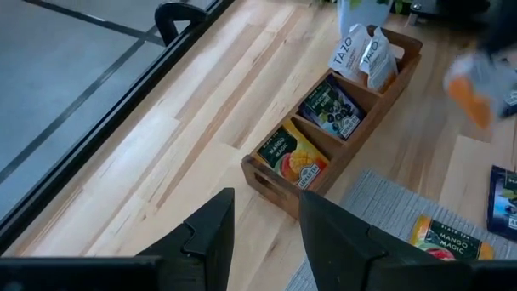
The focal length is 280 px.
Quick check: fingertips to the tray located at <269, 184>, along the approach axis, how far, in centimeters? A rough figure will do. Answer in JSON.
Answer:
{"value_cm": 15}
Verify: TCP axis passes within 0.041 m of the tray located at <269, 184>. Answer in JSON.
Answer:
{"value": false}
